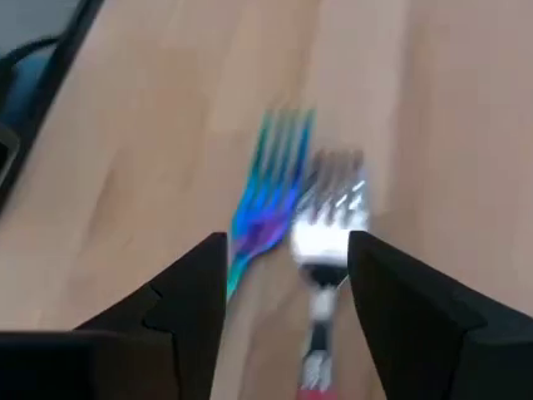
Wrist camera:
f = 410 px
Left/right offset of the fork @ (263, 213) with respect to the end effector, in centimetres?
-> left 0.7 cm
How far ahead, along the approach direction, is the fork @ (263, 213) from the gripper fingers?
Options: 5.8 cm | 12.4 cm
-> 5.8 cm
